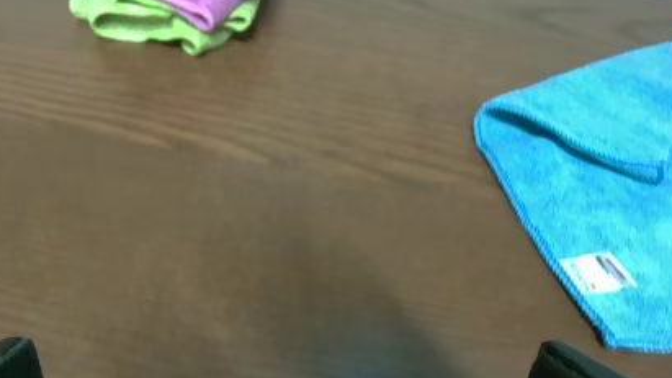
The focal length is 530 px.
Facing the lens head-on, would the lime-green cloth at (129, 17) be off to your left or right?
Answer: right
Is the strip of image to the left of the small white tag at (597, 272) wider than the strip to its right?
Answer: yes
After a vertical flip of this frame, where would the small white tag at (597, 272) appear: right or left?
Answer: right
To centre the blue cloth at (641, 148) in the frame, would a right or left pan of the camera help?
Answer: right
